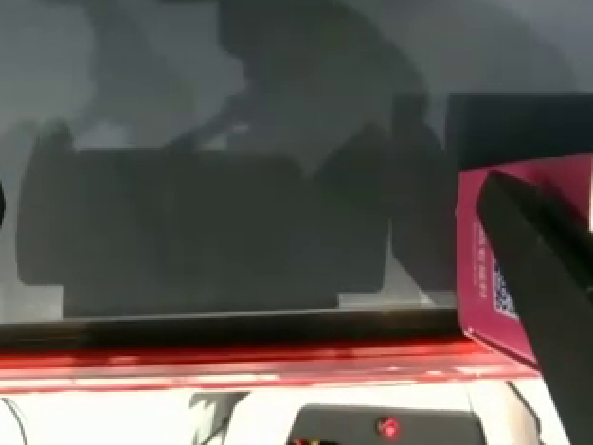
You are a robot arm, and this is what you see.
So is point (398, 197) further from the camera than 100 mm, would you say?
Yes.
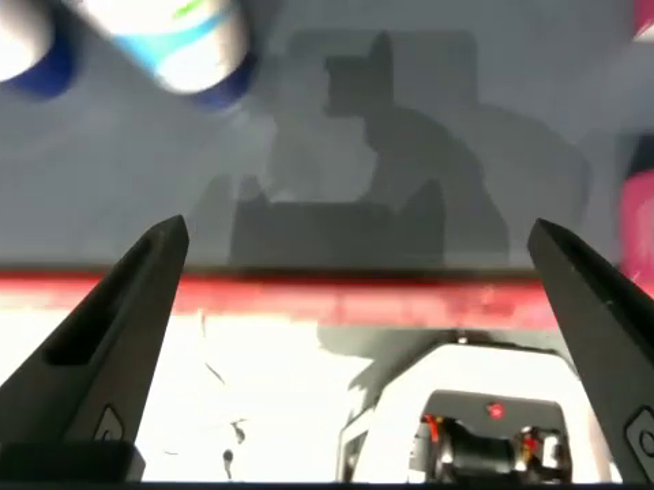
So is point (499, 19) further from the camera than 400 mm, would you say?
No.
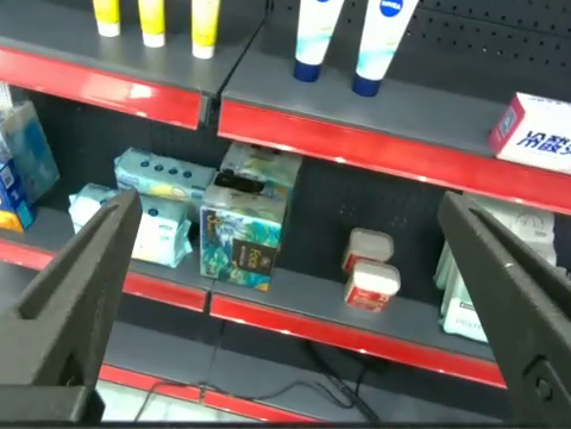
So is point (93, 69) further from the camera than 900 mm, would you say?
No.
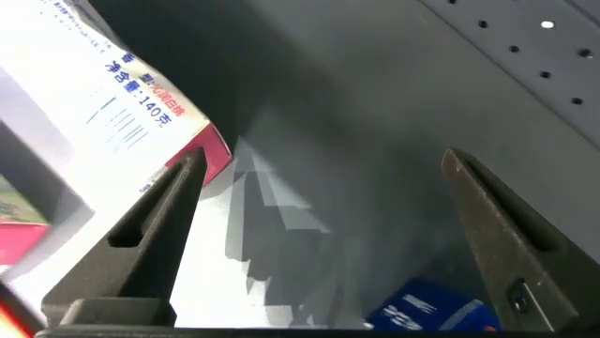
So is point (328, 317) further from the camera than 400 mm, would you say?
No.
